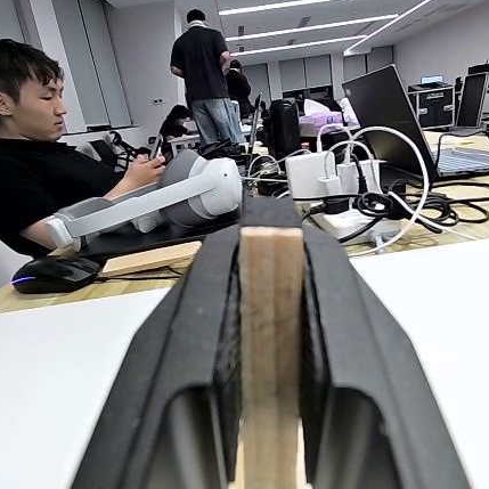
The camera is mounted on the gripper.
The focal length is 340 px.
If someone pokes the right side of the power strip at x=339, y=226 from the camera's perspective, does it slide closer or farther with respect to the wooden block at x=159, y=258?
closer
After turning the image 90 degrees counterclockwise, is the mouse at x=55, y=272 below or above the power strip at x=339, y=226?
below
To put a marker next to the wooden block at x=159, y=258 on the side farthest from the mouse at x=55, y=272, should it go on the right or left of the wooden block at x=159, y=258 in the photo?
right
